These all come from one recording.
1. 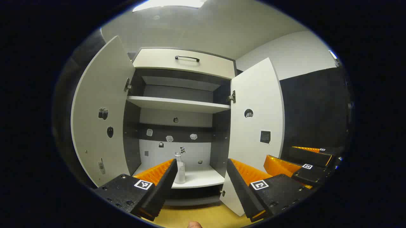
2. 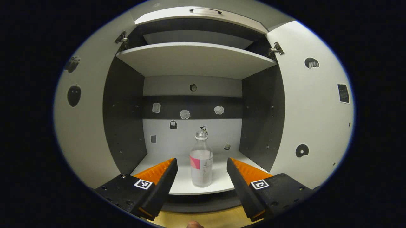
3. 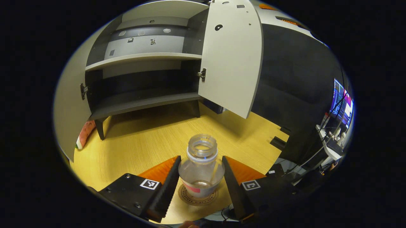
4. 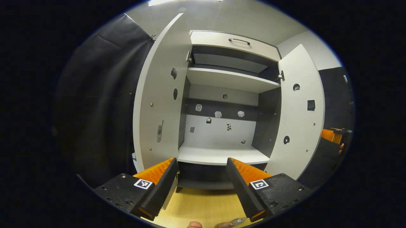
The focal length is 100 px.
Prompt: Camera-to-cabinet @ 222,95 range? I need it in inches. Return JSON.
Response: {"result_in": 26.7}

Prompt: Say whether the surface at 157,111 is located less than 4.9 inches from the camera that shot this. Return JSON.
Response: {"result": false}

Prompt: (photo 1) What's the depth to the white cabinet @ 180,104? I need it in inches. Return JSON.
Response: {"result_in": 17.8}

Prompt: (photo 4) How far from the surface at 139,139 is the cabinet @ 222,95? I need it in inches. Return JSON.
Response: {"result_in": 24.5}

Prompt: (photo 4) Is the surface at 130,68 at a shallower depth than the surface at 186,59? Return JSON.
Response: {"result": false}

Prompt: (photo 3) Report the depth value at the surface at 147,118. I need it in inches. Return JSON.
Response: {"result_in": 17.3}

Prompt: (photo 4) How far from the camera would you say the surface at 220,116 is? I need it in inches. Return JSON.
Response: {"result_in": 27.0}

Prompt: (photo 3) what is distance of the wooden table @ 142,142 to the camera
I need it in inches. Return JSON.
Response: {"result_in": 12.2}

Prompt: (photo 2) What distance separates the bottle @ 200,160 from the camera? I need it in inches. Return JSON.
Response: {"result_in": 8.6}

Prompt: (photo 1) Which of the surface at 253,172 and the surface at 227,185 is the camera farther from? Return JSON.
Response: {"result": "surface at 227,185"}

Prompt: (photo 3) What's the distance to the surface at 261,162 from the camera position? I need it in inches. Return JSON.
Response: {"result_in": 10.7}

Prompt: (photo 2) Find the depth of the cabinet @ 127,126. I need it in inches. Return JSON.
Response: {"result_in": 10.8}

